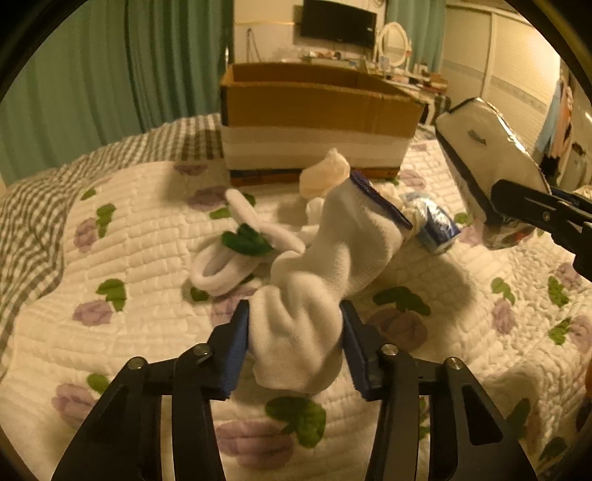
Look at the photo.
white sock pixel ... (333, 259)
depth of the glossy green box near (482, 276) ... Glossy green box not visible
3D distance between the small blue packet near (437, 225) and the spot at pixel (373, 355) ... 0.184 meters
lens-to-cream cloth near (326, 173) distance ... 0.178 meters
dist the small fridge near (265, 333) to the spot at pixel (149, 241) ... No small fridge visible
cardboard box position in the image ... (315, 122)
